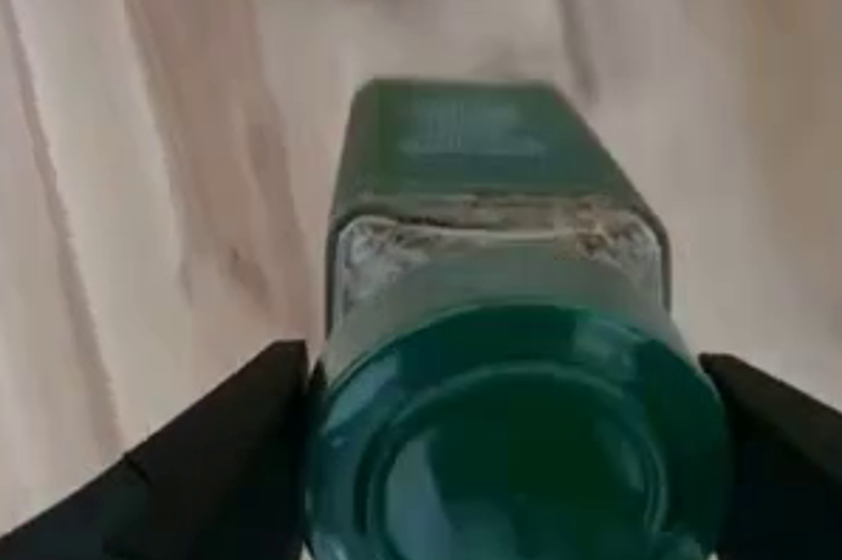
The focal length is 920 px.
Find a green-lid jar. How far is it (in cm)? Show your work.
Position in the image: (515, 468)
Opposite edges: (323, 365), (707, 379)
Span in pixels = sqrt((707 - 323)**2 + (379 - 365)**2) = 384 px
True span ~ 3.8 cm
Distance from the camera = focal length * true span / span in pixels = 920 * 3.8 / 384 = 9.1 cm
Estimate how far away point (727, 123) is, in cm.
35.3
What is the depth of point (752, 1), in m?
0.346
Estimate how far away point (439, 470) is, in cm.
8.9
